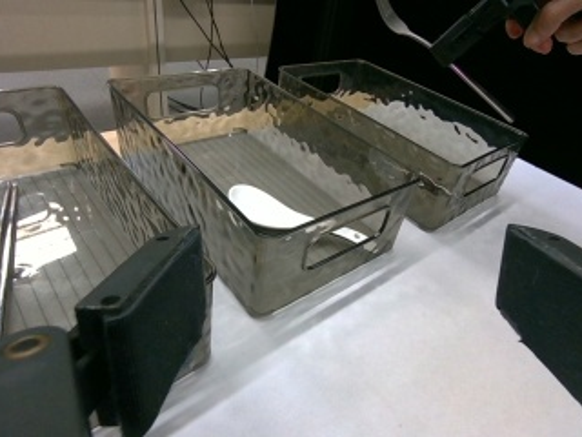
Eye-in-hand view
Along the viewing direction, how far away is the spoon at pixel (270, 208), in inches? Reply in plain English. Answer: The spoon at pixel (270, 208) sits 13.7 in from the camera.
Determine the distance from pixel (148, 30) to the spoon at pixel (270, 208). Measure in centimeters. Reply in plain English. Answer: The real-world distance between pixel (148, 30) and the spoon at pixel (270, 208) is approximately 131.7 cm.
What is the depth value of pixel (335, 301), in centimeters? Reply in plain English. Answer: From the lens, pixel (335, 301) is about 29.6 cm away.
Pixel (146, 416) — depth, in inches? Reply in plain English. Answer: Seen from the camera, pixel (146, 416) lies at a depth of 2.8 in.
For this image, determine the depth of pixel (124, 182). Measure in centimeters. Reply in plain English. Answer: In camera coordinates, pixel (124, 182) has a depth of 28.0 cm.
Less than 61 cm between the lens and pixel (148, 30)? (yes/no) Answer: No.
